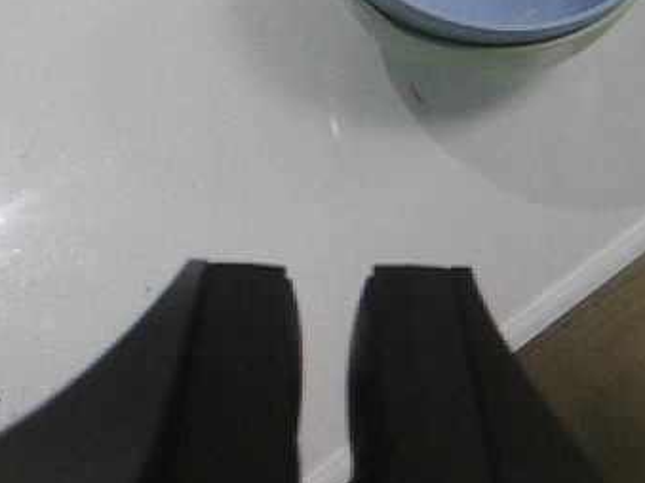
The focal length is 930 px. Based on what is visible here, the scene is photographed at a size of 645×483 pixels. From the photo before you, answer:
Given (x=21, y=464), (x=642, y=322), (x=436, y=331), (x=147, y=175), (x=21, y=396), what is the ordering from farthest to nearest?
(x=642, y=322), (x=147, y=175), (x=21, y=396), (x=436, y=331), (x=21, y=464)

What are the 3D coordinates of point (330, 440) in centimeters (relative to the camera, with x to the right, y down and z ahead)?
(0.3, 6.7, 33.3)

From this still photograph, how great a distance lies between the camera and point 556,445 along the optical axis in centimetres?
8.5

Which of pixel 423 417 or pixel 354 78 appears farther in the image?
pixel 354 78

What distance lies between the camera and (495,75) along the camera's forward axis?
33.4cm

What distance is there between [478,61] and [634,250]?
9.5cm

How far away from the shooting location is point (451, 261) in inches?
13.97

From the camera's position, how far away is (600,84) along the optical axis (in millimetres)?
381

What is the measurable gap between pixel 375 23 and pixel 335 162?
6.2 cm

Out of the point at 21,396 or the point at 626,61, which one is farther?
the point at 626,61

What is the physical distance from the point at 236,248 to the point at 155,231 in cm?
3.3

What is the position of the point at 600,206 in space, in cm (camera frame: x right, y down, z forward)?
(10.7, -1.4, 36.1)

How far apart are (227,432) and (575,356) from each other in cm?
110.1

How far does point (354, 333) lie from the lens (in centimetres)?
10.8

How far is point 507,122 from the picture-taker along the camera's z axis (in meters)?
0.376

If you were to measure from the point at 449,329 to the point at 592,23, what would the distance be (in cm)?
25.2

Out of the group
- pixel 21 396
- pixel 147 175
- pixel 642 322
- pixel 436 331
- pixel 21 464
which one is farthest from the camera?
pixel 642 322

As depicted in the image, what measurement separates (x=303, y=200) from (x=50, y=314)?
0.103 m

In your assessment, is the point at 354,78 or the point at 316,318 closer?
the point at 316,318

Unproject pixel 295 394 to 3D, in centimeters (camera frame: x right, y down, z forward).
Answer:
(-0.3, 1.4, 9.2)

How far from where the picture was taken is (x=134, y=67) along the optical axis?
1.293 ft

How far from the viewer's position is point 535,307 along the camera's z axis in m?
0.347

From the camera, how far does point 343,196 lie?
367 mm
